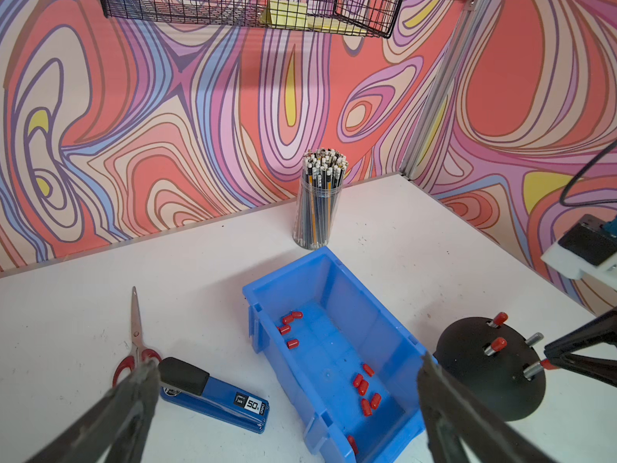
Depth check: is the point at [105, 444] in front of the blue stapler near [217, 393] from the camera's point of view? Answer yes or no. Yes.
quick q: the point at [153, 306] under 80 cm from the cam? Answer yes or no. Yes.
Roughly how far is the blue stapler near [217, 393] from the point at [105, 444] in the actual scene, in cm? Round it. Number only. 29
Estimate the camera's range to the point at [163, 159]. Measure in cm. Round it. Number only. 49
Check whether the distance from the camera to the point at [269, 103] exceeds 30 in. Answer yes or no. No.
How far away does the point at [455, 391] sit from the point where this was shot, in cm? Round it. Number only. 8
